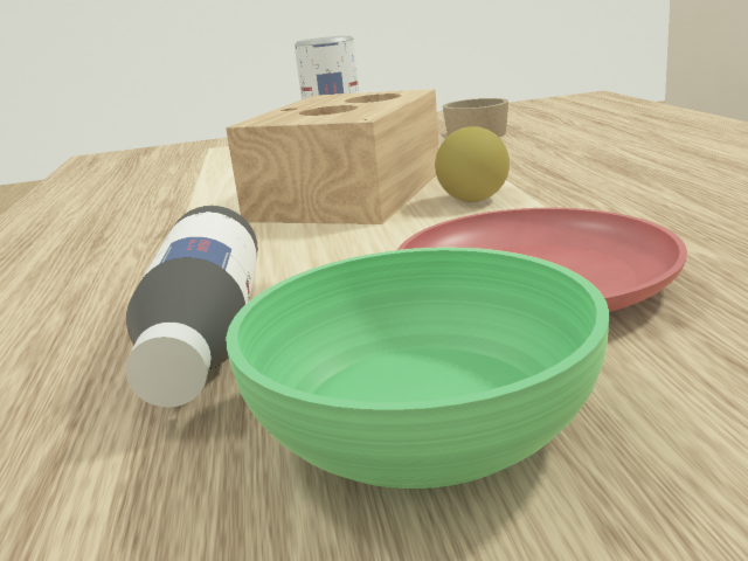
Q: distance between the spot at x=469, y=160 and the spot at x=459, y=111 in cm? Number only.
25.7
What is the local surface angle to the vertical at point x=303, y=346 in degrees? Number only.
30
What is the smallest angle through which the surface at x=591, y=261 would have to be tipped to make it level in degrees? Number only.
0
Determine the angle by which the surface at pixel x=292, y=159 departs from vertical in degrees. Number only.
0
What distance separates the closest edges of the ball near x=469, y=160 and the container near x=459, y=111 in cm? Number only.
19.9
